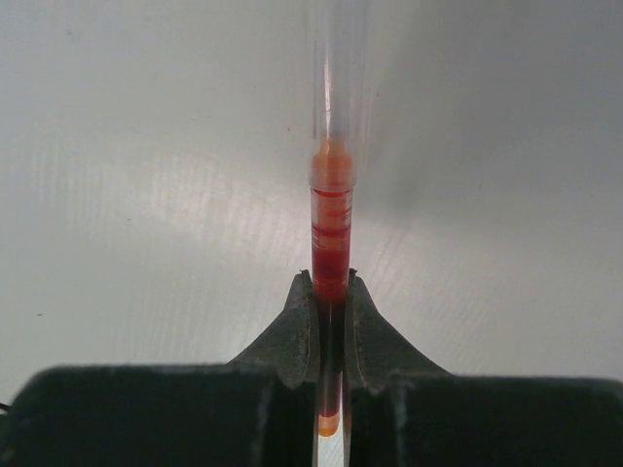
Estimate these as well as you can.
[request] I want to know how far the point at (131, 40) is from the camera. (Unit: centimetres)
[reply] 16.7 cm.
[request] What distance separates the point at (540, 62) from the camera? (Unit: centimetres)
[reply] 14.3 cm.
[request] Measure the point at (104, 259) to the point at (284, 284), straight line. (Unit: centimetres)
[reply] 9.1 cm.
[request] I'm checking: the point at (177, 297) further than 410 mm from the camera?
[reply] No.
